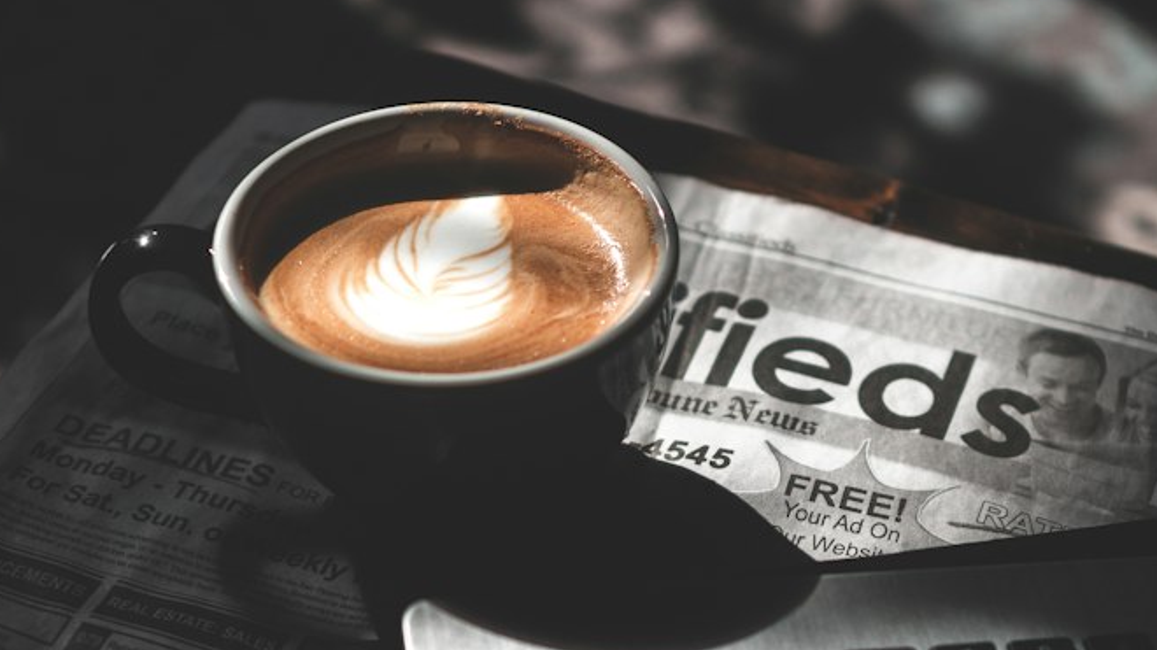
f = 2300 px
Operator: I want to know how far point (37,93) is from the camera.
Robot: 0.675 metres.
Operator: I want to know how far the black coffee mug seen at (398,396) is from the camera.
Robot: 0.439 metres.
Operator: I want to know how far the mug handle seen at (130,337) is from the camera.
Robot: 0.490 metres.
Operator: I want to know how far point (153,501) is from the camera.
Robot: 0.522 metres.
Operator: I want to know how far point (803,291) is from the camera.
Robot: 0.578 metres.
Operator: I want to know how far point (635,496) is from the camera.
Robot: 0.517 metres.
